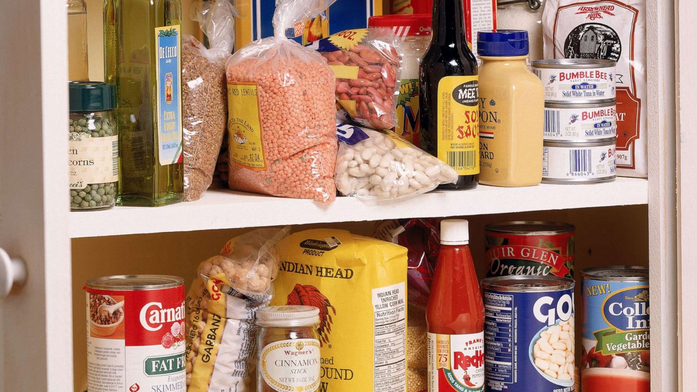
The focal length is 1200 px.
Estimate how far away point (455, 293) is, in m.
1.14
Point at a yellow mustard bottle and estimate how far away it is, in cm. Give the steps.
Position in the image: (509, 111)
Opposite edges: (504, 30), (514, 185)
Size in the image = sqrt((514 - 504)^2 + (185 - 30)^2) = 155 px
Real size ≈ 14.5 cm
Depth = focal length * real size / size in the image = 1200 * 14.5 / 155 = 112.3 cm
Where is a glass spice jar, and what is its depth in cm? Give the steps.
Position in the image: (93, 146)
Opposite edges: (91, 82), (94, 208)
Size in the image = sqrt((94 - 91)^2 + (208 - 82)^2) = 126 px
Real size ≈ 10.5 cm
Depth = focal length * real size / size in the image = 1200 * 10.5 / 126 = 100.0 cm
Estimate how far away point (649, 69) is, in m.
1.14
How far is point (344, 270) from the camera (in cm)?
111.3
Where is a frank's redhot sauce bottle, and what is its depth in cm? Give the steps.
Position in the image: (455, 315)
Opposite edges: (454, 219), (456, 389)
Size in the image = sqrt((456 - 454)^2 + (389 - 219)^2) = 170 px
Real size ≈ 16.1 cm
Depth = focal length * real size / size in the image = 1200 * 16.1 / 170 = 113.6 cm
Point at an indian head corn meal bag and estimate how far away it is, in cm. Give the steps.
Position in the image: (349, 305)
Opposite edges: (317, 229), (388, 390)
Size in the image = sqrt((388 - 317)^2 + (390 - 229)^2) = 176 px
Real size ≈ 16.5 cm
Depth = focal length * real size / size in the image = 1200 * 16.5 / 176 = 112.5 cm
